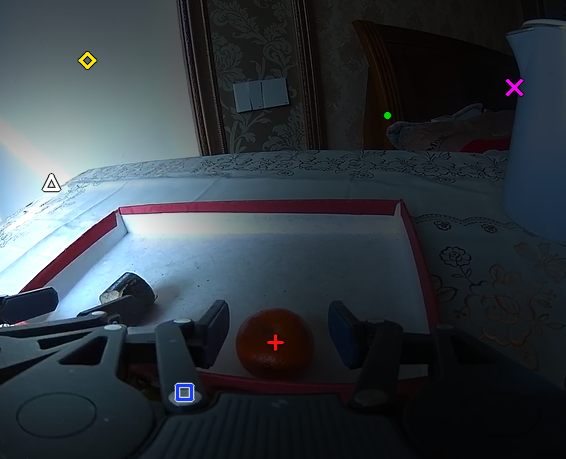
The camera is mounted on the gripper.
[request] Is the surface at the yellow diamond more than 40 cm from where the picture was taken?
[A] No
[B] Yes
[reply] B
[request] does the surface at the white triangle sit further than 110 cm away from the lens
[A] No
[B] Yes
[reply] A
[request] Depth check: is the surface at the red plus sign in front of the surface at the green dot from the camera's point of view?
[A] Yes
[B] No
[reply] A
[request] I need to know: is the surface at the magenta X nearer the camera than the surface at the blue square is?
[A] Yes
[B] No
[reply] B
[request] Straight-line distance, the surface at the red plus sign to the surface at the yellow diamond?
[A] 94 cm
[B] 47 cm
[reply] A
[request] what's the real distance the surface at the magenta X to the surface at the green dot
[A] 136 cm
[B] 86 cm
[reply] A
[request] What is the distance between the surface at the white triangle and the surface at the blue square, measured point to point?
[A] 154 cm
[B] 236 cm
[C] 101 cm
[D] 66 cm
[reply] C
